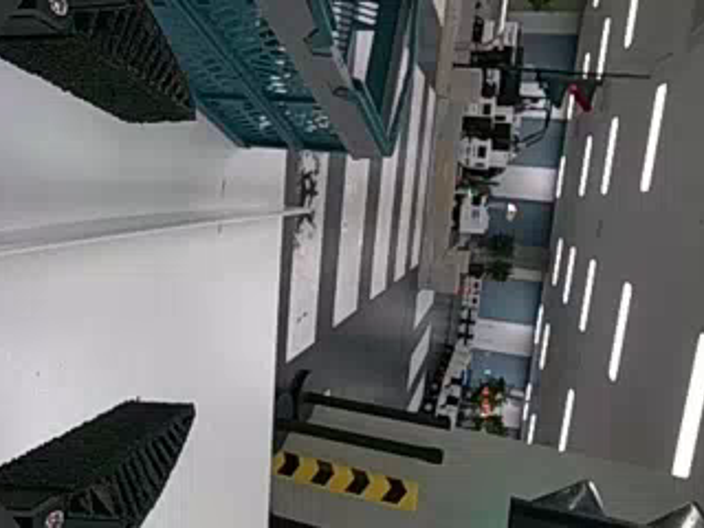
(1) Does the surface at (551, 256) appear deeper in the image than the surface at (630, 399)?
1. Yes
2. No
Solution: 1.
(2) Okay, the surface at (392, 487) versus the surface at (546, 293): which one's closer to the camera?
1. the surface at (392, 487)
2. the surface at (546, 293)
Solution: 1.
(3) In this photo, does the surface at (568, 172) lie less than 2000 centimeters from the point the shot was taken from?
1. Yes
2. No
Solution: 1.
